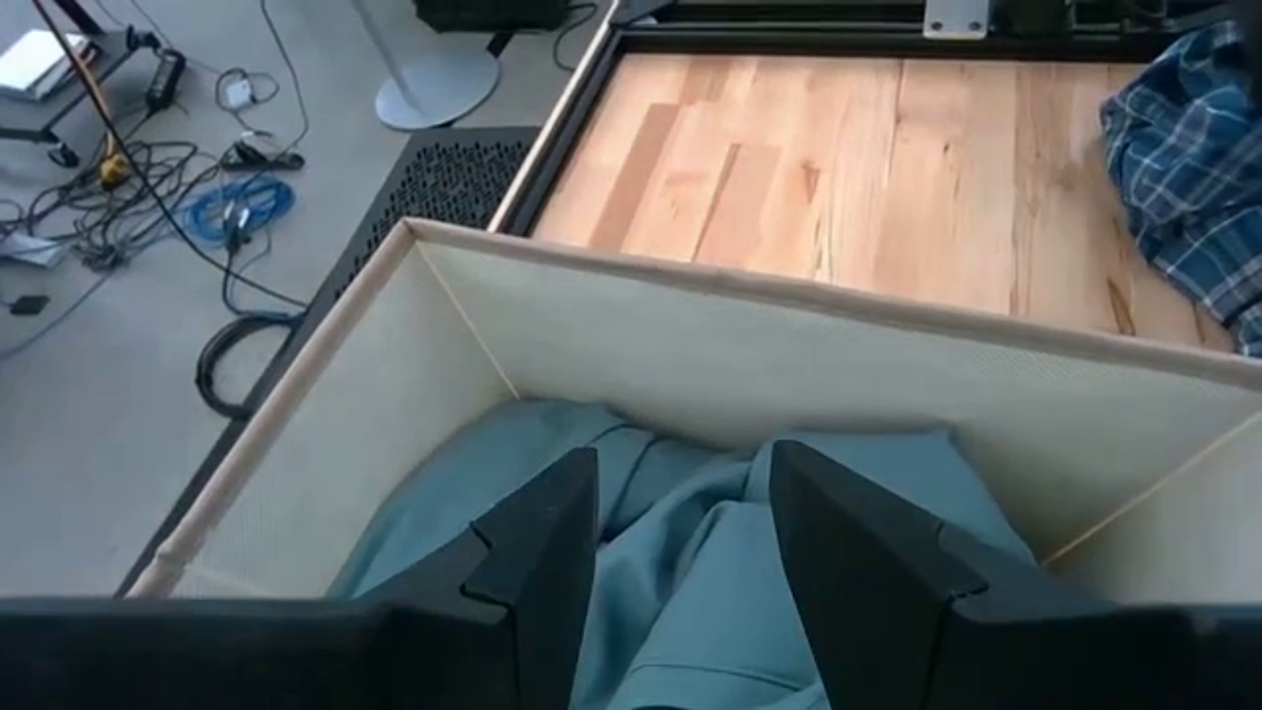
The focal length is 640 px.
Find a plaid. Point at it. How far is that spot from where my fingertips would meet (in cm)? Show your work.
Where the fingertips would meet: at (695, 473), depth ≈ 11.0 cm
Plaid: at (1180, 121), depth ≈ 36.4 cm
Ahead = object depth - fingertip depth = 36.4 - 11.0 = 25.4 cm
Right of the fingertips ≈ 30.3 cm
Down from the fingertips ≈ -15.7 cm
Total distance = √(ahead² + right² + down²) = √(25.4² + 30.3² + (-15.7)²) = 42.5 cm
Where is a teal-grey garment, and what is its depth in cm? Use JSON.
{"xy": [695, 639], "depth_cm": 19.8}
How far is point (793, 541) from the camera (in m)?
0.096
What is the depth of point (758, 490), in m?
0.245
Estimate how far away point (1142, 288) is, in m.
0.409
